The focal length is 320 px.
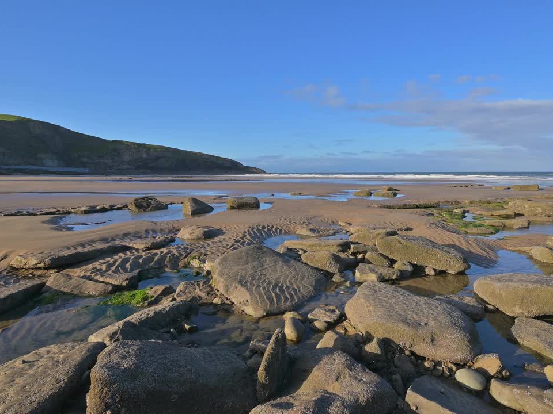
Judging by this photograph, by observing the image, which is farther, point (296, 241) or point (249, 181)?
point (249, 181)

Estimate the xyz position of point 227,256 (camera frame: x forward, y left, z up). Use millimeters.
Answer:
(7471, 1085, -1140)

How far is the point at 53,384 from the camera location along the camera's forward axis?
3421 mm

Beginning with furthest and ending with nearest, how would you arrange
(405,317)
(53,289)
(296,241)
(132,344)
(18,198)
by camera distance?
1. (18,198)
2. (296,241)
3. (53,289)
4. (405,317)
5. (132,344)

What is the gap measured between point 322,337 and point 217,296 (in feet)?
8.04

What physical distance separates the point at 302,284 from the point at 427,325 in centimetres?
282

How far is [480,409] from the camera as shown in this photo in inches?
126

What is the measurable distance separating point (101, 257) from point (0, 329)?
3.38 m

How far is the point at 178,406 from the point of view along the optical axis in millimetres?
3129

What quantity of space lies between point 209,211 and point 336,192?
1522cm

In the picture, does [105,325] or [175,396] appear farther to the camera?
[105,325]

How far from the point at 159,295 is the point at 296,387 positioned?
13.6 ft

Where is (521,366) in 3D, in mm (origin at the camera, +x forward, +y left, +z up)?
(3902, -3276, -2144)

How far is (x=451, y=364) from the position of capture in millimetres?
3894

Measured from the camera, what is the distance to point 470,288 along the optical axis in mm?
6549

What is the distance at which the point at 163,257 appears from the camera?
9016 mm

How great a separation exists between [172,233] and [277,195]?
51.0 ft

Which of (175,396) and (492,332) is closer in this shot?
(175,396)

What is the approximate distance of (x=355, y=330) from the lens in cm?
486

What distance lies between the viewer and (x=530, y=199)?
20.7 meters

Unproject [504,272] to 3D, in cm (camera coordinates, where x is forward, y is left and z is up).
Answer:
(741, -578, -166)

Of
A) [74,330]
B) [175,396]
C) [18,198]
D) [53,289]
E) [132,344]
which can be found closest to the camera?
[175,396]

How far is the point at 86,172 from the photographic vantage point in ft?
237
